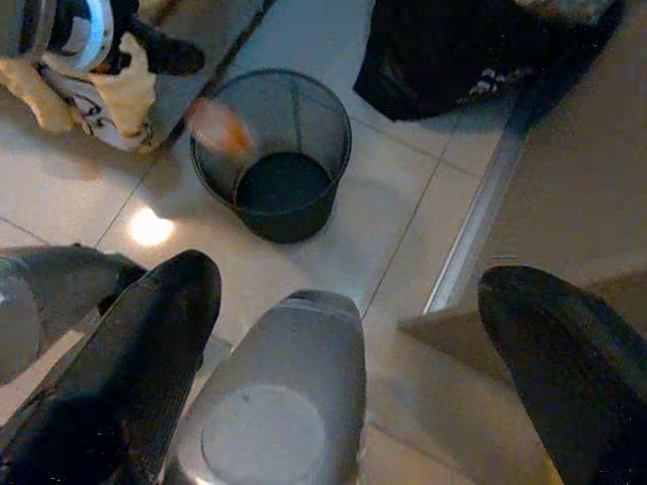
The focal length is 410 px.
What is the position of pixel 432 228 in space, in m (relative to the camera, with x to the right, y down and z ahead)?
(0.233, -0.019, 0.878)

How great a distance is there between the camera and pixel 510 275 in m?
0.093

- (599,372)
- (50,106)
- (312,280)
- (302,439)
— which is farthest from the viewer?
(312,280)

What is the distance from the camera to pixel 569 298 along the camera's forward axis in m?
0.073

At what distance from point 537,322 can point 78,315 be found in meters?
0.366

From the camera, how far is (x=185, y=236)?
84.3cm

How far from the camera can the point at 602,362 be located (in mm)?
64

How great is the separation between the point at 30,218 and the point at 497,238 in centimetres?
90.9

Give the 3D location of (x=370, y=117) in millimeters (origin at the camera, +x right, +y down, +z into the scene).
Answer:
(108, -274, 940)

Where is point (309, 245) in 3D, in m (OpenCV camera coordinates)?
(-0.028, 0.015, 0.856)

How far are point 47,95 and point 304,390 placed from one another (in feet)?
2.100

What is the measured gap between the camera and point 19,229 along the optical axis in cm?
82.2

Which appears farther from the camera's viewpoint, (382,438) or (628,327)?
(382,438)

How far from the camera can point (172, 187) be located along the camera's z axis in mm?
864

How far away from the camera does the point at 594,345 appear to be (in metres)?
0.065

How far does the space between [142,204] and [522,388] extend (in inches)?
34.49

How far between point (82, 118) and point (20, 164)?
1.061 feet

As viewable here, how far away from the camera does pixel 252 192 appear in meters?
0.841

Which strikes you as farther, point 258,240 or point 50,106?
point 258,240

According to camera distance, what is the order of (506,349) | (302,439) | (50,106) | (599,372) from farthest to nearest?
(50,106), (302,439), (506,349), (599,372)

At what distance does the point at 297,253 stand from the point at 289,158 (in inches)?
7.86

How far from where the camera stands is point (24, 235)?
0.819m

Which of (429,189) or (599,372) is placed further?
(429,189)
